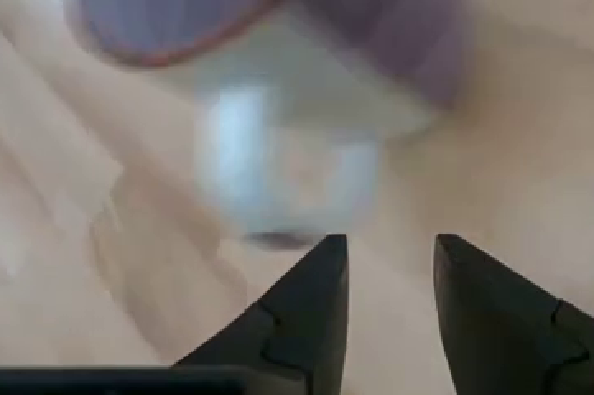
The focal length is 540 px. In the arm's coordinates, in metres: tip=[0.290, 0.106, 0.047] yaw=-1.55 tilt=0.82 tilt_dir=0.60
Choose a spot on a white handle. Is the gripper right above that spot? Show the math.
White handle: at (278, 168)
Spot straight below the gripper: (494, 279)
Gap right in the image ~ -0.083 m
Gap up in the image ~ 0.047 m
Image right, in the arm's axes = (cos(yaw), sin(yaw)) = (cos(-1.55), sin(-1.55)) = (0.021, -1.000)
Image up, in the arm's axes = (-sin(yaw), cos(yaw)) = (1.000, 0.021)
Move = gap right * image right + gap up * image up = -0.083 * (0.021, -1.000) + 0.047 * (1.000, 0.021) = (0.045, 0.084) m
Goal = tip + move = (0.290, 0.106) + (0.045, 0.084) = (0.335, 0.190) m
Length of the move = sqrt(0.045**2 + 0.084**2) = 0.095 m
Lined up (within 0.02 m)? 0.095 >= 0.02, so no
